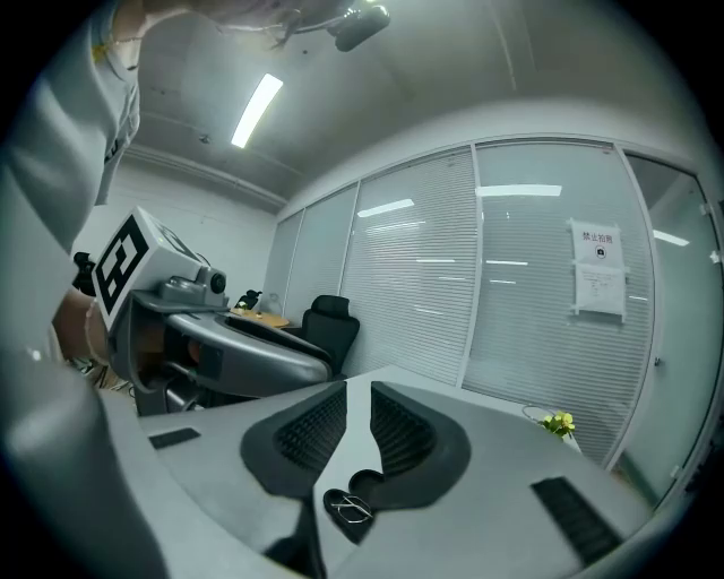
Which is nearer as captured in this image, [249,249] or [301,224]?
[301,224]

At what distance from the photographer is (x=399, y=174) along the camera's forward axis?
1.254 meters

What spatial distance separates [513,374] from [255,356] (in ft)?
3.447

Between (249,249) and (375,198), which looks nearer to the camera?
(375,198)

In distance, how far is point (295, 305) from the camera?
75.99 inches

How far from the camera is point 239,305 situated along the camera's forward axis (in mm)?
1668

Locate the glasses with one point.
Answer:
(348, 510)

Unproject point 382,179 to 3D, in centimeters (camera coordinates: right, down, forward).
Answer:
(18.0, -102.4, 136.8)

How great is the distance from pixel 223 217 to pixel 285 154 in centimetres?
144.7

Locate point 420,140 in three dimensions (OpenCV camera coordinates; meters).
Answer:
(0.499, -1.325, 1.153)

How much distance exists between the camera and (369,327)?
1.242 meters

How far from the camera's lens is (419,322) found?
1011 mm

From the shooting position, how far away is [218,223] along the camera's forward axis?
217.1cm

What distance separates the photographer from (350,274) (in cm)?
143.8

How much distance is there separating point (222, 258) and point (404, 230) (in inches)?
109.80

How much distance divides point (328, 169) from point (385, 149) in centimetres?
92.3

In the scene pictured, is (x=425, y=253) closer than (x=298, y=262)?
Yes

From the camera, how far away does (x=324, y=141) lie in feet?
6.435
